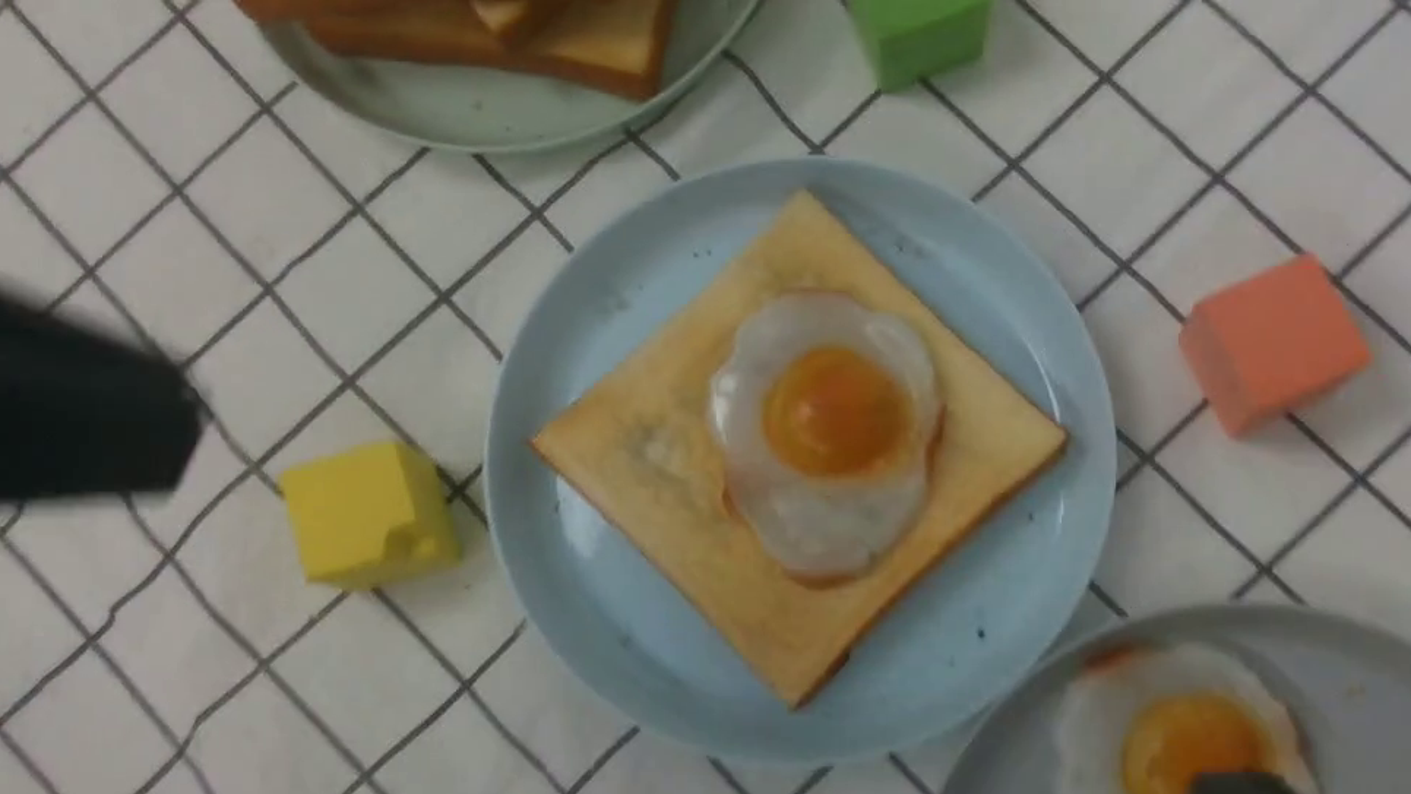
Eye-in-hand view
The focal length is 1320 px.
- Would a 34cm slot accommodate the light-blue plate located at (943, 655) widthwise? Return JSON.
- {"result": true}
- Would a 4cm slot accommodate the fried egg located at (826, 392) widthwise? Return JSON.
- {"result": false}
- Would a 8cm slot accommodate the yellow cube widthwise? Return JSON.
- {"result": true}
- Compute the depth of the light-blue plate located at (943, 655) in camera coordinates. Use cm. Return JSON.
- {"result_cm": 39.6}
